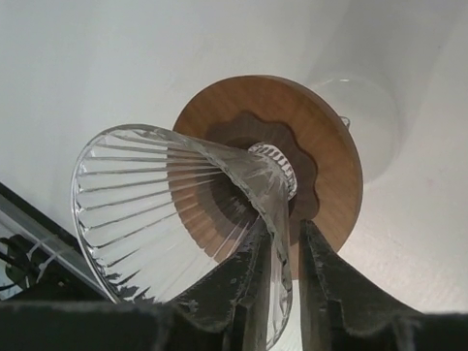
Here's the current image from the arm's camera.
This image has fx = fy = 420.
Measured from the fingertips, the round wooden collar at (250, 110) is 6 cm away.
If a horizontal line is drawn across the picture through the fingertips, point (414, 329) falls below it.
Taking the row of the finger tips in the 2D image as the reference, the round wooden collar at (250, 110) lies above it.
